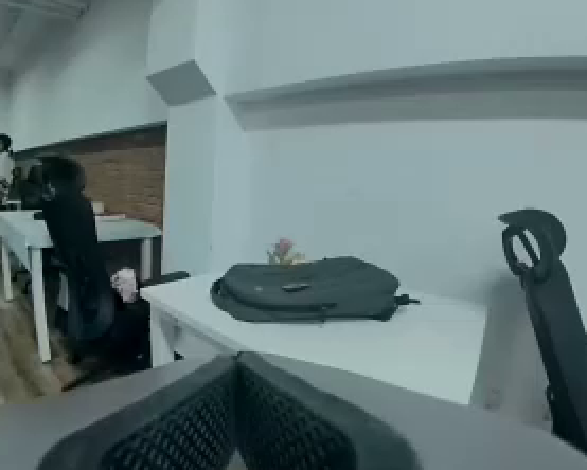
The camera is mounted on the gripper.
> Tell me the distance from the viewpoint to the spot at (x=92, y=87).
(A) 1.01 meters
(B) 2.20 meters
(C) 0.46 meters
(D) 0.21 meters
(B)
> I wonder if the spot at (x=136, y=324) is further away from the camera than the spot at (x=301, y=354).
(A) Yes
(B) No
(A)
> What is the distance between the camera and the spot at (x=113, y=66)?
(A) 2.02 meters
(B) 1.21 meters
(A)
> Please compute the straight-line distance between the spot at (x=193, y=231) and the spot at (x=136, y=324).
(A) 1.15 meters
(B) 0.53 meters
(B)
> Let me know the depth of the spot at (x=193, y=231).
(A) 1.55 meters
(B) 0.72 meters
(A)
